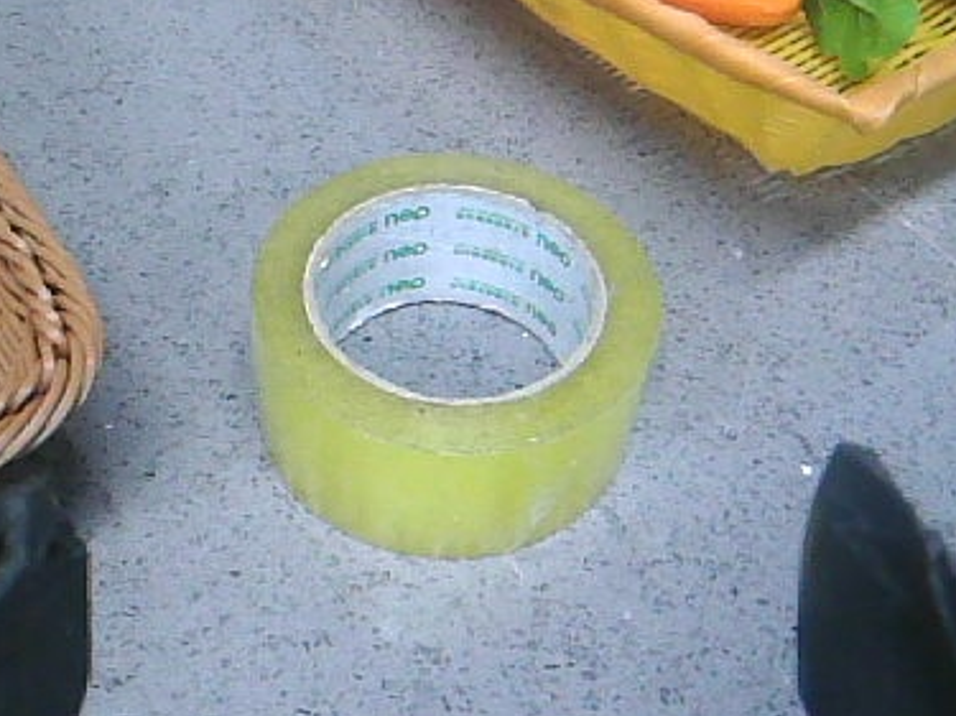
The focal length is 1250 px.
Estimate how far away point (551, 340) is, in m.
0.383
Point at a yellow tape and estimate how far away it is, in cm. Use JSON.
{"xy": [419, 475], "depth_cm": 30.6}
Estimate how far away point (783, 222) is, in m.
0.433
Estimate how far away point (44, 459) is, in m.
0.343
